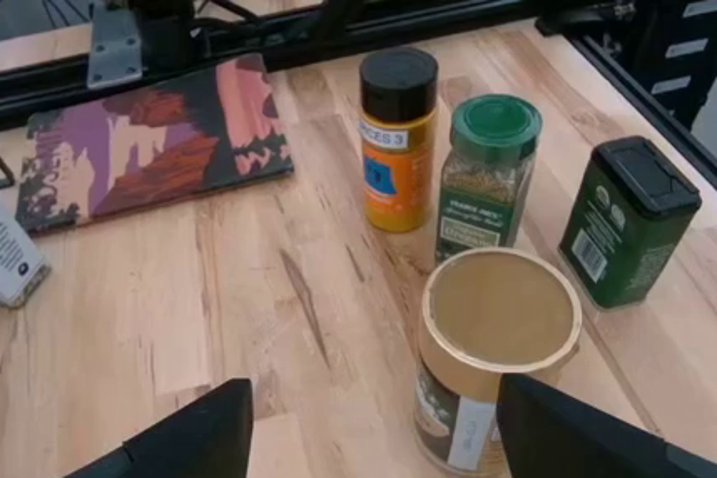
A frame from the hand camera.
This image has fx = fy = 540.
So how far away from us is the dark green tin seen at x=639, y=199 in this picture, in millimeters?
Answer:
266 millimeters
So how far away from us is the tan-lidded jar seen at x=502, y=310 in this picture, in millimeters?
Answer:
211 millimeters
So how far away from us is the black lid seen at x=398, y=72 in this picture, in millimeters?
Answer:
297 millimeters
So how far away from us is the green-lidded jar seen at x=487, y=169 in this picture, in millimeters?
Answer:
275 millimeters
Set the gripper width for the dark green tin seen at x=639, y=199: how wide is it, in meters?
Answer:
0.060 meters
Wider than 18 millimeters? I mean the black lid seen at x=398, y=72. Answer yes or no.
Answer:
Yes
